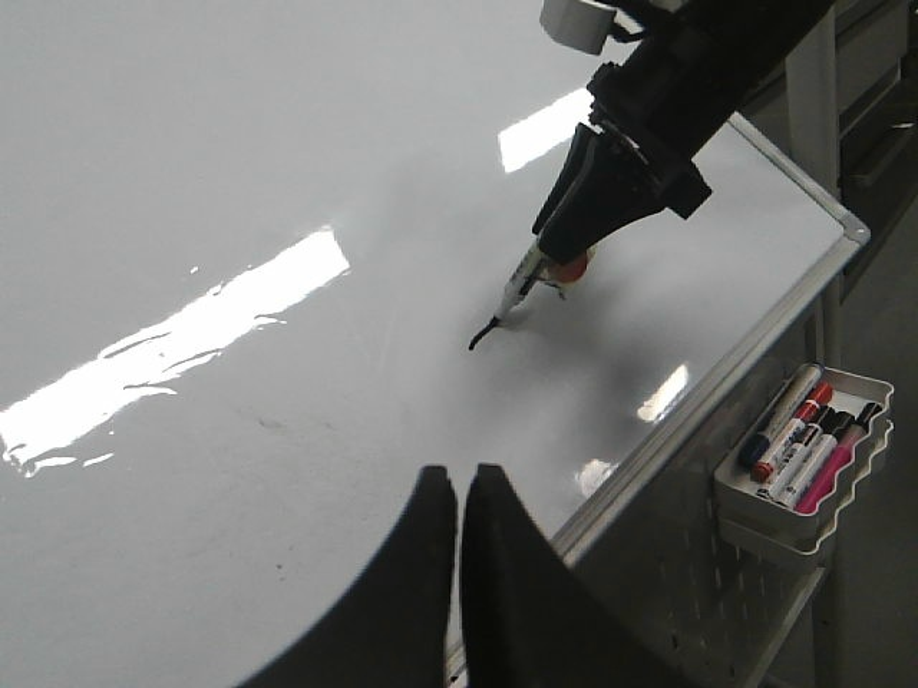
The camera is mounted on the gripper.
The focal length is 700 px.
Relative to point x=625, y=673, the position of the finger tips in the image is higher.
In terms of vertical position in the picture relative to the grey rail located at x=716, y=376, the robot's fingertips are further down.
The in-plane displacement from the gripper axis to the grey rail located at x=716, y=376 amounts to 18 centimetres right and 14 centimetres down.
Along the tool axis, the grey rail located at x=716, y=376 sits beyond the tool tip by 34 centimetres.
